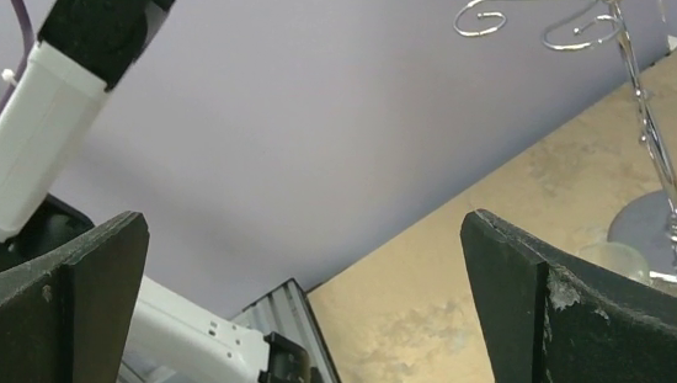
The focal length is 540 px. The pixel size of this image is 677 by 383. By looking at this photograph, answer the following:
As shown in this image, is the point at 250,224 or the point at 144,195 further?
the point at 250,224

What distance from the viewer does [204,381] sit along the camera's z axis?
1.702 feet

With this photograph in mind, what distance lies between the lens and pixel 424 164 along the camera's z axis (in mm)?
860

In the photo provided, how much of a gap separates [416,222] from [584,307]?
2.684ft

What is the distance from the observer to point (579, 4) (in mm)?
821

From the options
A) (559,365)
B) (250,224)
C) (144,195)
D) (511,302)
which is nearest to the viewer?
(559,365)

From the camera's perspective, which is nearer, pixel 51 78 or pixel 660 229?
pixel 51 78

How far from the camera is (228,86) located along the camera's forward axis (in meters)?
0.72

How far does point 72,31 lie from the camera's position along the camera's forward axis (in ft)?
1.04

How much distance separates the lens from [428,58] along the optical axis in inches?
30.97

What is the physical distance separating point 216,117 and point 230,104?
1.10 inches

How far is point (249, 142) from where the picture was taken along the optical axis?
0.76m

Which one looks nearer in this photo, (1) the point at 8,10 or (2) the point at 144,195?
(1) the point at 8,10

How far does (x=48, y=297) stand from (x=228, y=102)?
0.66 m

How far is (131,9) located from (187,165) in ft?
1.48

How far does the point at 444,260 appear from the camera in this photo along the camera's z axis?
2.482 ft

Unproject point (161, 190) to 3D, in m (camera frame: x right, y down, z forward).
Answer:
(-0.254, -0.002, 0.754)

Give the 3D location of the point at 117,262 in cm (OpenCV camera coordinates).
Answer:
(-5.3, 1.7, 12.5)

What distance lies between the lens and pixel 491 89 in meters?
0.84

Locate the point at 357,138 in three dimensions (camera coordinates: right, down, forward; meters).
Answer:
(0.028, -0.080, 0.809)

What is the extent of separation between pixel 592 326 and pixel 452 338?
23.42 inches

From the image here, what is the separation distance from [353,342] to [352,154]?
274 mm

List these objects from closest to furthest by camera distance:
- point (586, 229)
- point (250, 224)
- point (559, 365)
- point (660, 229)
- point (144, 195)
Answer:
point (559, 365) < point (660, 229) < point (586, 229) < point (144, 195) < point (250, 224)
